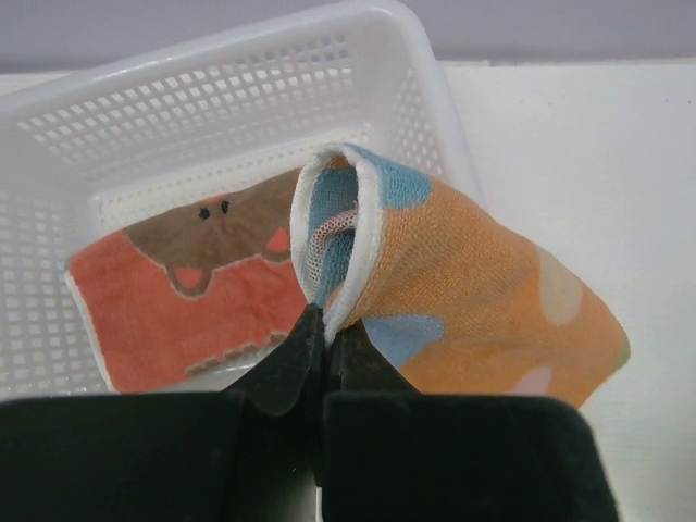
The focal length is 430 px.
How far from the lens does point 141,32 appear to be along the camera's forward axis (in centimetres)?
34.0

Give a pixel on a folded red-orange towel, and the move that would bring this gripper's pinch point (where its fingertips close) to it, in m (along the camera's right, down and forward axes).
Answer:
(178, 310), offset (-0.131, 0.018, 0.189)

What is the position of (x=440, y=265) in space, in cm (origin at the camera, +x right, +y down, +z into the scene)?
(2.9, 0.0, 13.9)

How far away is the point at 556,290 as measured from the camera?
0.205 metres

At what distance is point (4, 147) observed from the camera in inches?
12.16

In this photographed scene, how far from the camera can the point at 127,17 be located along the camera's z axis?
0.320 m

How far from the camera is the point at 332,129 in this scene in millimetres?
373

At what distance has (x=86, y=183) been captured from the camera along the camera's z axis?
36.8 centimetres

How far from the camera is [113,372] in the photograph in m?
0.324

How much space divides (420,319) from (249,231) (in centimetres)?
22.1

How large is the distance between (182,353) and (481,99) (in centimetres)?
33.0

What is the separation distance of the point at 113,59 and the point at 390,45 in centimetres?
26.8

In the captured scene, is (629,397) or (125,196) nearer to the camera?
(629,397)

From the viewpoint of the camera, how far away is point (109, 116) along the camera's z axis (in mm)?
316

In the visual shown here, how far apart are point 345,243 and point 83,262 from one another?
27.9 centimetres

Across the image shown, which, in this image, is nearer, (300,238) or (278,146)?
(300,238)

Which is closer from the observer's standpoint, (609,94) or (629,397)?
(629,397)

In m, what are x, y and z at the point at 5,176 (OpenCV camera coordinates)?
(-0.259, -0.068, 0.316)
